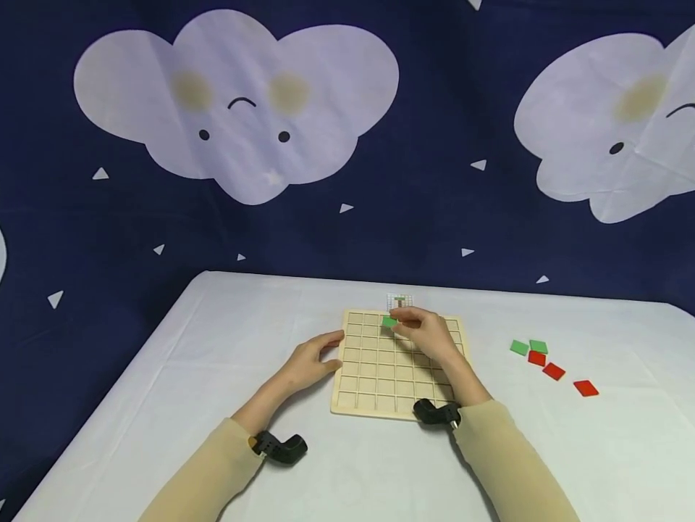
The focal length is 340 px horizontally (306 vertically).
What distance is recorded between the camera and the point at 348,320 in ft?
2.085

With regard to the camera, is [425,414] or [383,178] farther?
[383,178]

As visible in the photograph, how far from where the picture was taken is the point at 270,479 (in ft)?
1.382

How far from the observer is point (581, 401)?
0.515 metres

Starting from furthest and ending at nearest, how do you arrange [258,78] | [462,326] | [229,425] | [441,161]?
[462,326], [441,161], [258,78], [229,425]

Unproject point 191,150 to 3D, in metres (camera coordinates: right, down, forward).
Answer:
(-0.258, -0.203, 0.559)

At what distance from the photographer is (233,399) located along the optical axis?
1.671ft

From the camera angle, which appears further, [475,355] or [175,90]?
[475,355]

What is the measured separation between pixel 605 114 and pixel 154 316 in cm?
79.9

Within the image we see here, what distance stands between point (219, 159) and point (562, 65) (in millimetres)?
503

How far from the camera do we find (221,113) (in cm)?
50.6

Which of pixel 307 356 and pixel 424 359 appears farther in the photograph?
pixel 424 359

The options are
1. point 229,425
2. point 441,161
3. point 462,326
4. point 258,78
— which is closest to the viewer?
point 229,425

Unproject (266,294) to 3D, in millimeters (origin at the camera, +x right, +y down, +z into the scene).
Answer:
(-163, 75, 682)

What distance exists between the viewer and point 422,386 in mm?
531

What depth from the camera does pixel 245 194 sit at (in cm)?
61.2

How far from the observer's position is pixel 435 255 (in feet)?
2.225

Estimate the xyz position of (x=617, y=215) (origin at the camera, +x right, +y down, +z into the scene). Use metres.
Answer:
(0.443, -0.082, 0.573)

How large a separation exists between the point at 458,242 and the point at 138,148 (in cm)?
58.4

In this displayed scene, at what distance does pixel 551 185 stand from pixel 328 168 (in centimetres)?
34.6

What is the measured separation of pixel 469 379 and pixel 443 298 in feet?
0.819

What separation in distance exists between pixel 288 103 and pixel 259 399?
46.0cm

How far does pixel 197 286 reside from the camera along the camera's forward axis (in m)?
0.711
